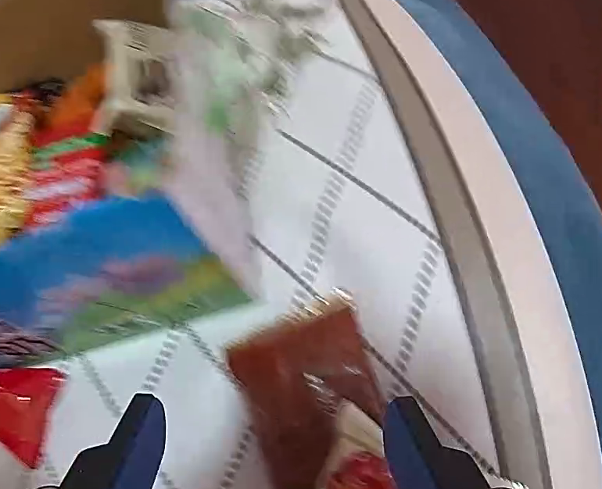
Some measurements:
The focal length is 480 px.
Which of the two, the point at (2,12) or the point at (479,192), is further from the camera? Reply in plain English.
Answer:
The point at (2,12), it's more distant.
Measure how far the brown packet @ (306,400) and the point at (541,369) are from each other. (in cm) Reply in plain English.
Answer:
10.1 cm
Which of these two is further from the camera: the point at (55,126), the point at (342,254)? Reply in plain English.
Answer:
The point at (55,126) is further away.
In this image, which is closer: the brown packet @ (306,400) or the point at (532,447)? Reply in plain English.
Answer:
The point at (532,447) is nearer the lens.
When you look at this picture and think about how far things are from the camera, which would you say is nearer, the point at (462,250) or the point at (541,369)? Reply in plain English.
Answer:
The point at (541,369) is nearer the lens.
